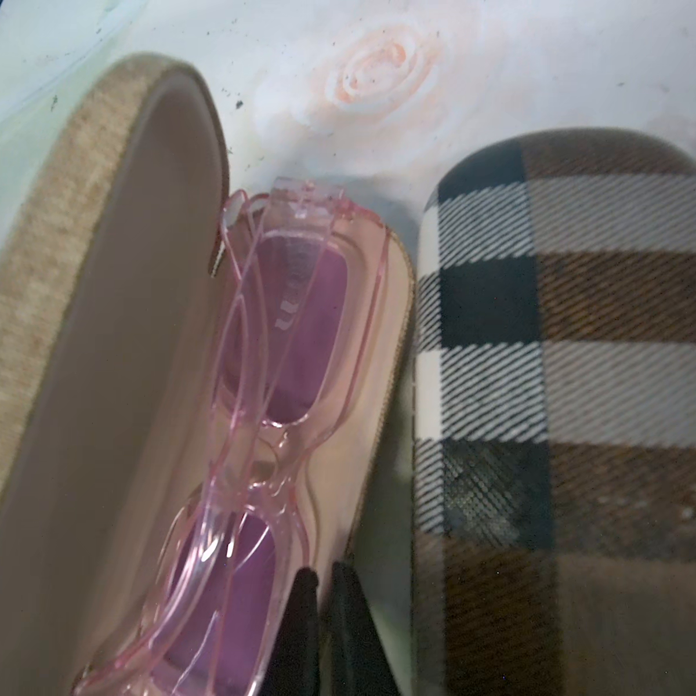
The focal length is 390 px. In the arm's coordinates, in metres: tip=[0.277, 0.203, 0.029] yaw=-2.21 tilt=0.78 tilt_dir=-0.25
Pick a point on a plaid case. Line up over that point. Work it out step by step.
Plaid case: at (605, 549)
Going straight down, the gripper lands at: (321, 579)
Offset right in the picture ≈ 0.056 m
Offset up in the picture ≈ 0.014 m
Picture right, in the arm's axes = (cos(yaw), sin(yaw)) = (cos(-2.21), sin(-2.21)) = (-0.597, -0.803)
Picture up, in the arm's axes = (-sin(yaw), cos(yaw)) = (0.803, -0.597)
Move = offset right · picture right + offset up · picture up = 0.056 · (-0.597, -0.803) + 0.014 · (0.803, -0.597) = (-0.022, -0.053) m
New position = tip + move = (0.277, 0.203) + (-0.022, -0.053) = (0.255, 0.150) m
Length of the move = √((-0.022)² + (-0.053)²) = 0.057 m
Lined up before the move (within 0.02 m)? 0.057 ≥ 0.02, so no
